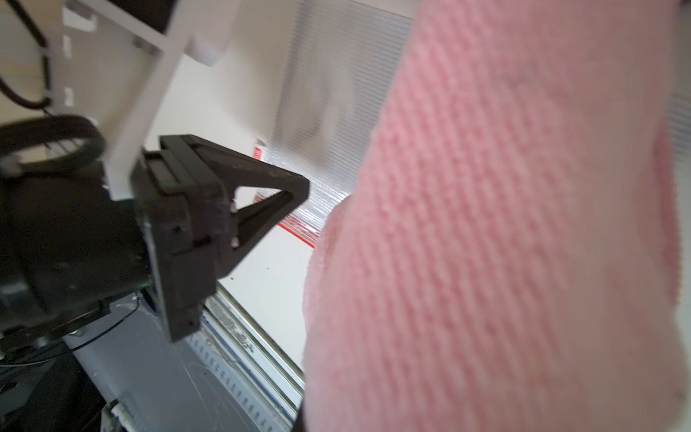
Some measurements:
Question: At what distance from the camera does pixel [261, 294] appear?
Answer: 11.3 inches

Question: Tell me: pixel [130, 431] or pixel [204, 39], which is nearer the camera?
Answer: Pixel [204, 39]

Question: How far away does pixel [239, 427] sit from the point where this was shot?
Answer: 14.5 inches

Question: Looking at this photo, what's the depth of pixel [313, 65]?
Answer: 7.3 inches

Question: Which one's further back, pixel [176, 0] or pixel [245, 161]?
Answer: Pixel [245, 161]

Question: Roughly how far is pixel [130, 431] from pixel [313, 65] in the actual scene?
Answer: 30.6 inches

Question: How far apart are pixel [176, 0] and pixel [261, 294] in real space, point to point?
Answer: 10.0 inches

